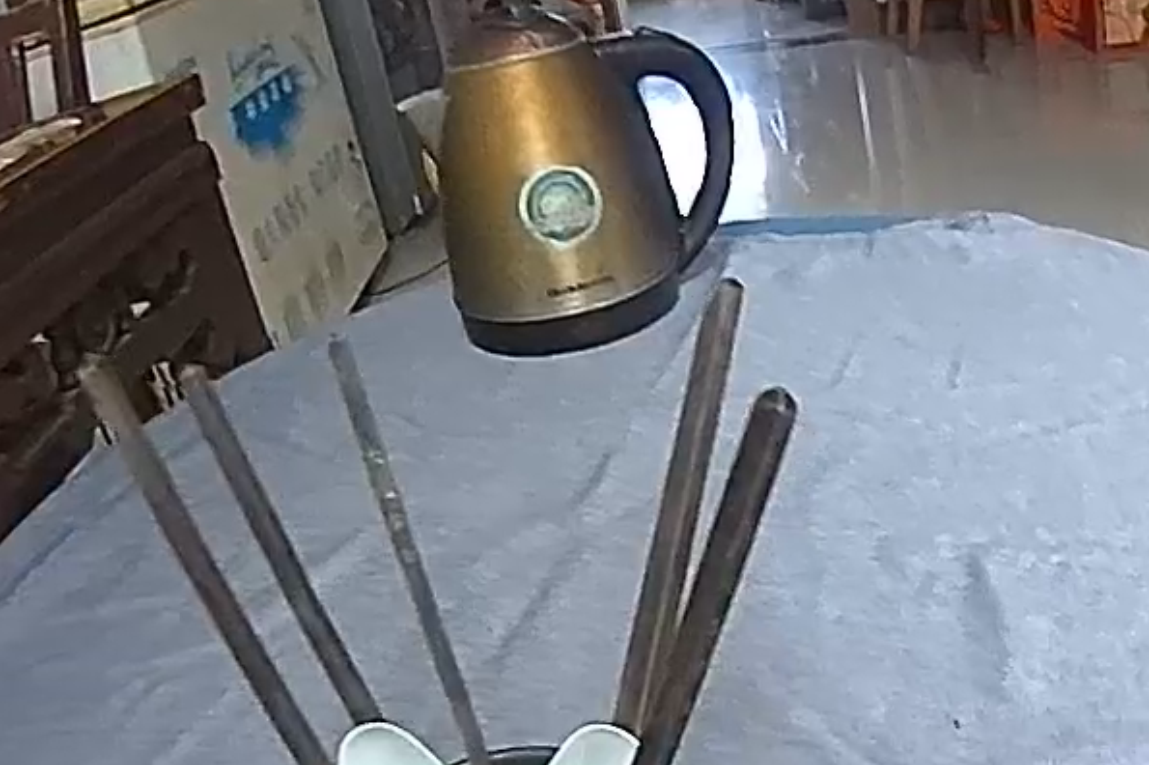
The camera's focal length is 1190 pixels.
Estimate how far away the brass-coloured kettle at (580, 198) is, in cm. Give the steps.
Real size ~ 21.3 cm
Edges: (561, 351), (600, 38)
Size in the image = sqrt((600 - 561)**2 + (351 - 38)**2) = 315 px
Distance = focal length * real size / size in the image = 1190 * 21.3 / 315 = 80.5 cm
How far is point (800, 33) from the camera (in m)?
4.39
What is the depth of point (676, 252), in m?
0.81
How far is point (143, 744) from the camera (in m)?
0.52
